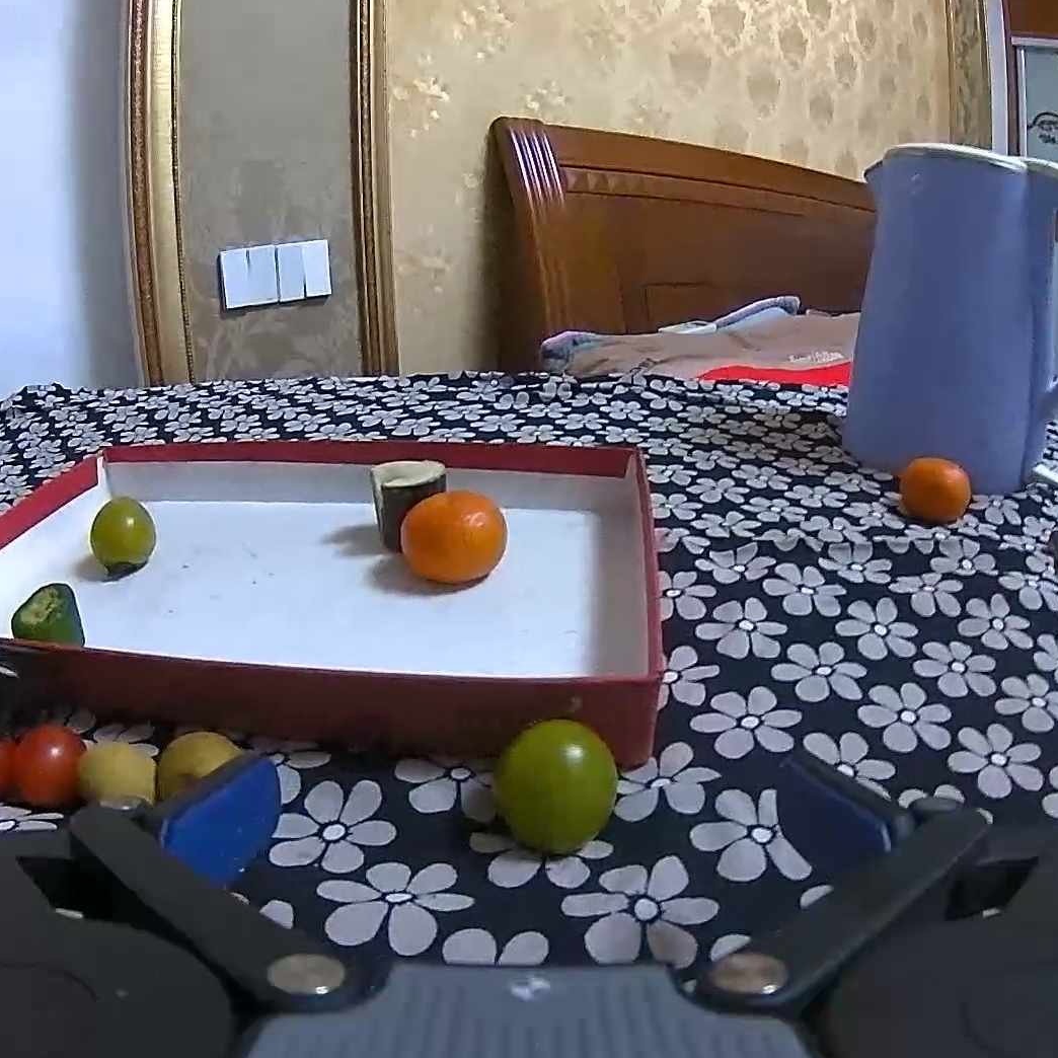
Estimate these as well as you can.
Asked which side of the blue kettle the green fruit @ (x=556, y=784) is on, which answer would be a lie, left or right?
right
A cursor meant for the green fruit @ (x=556, y=784) was placed on the small orange @ (x=936, y=487) by mistake. Which direction, as seen in this photo, corrects it: left or right?
left
If you faced the camera, which of your ears, left or right, would be nearer to the tray @ (x=369, y=688)?
right
If you moved straight from the lens to each object at the same pace, which trip, to the small orange @ (x=936, y=487) or the green fruit @ (x=556, y=784), would be quicker?
the green fruit
If every pixel's y were replaced by height minus y, which side would the flowered cloth @ (x=855, y=643) land on, right or left?
right
If objects were handed over in order from the top of the image to the bottom, which of the small orange @ (x=936, y=487) or the blue kettle would be handed over first?
the blue kettle
